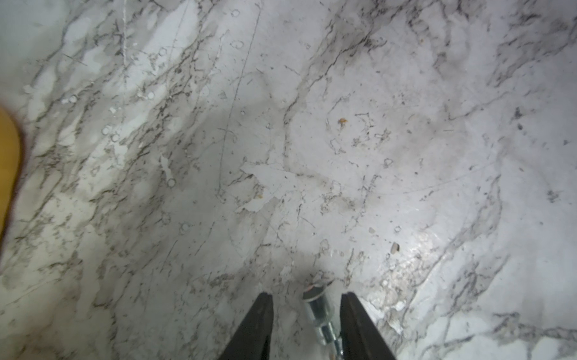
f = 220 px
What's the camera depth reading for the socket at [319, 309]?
4.1 inches
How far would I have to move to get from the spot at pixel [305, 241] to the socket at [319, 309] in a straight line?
1.2 inches
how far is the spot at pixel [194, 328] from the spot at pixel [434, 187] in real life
5.8 inches
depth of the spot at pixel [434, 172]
4.5 inches
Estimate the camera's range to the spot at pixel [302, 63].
5.1 inches
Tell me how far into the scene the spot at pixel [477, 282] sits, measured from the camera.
4.1 inches
